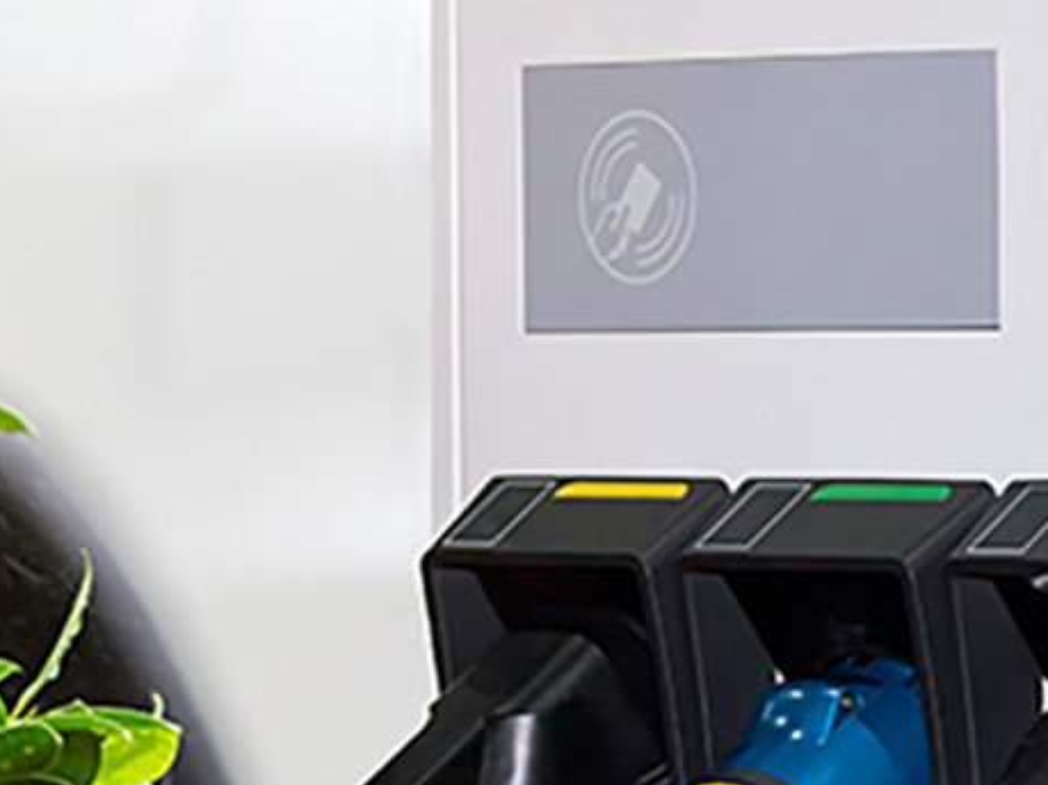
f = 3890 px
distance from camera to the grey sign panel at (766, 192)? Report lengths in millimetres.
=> approximately 1714 millimetres
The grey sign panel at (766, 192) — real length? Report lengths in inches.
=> approximately 8.1 inches
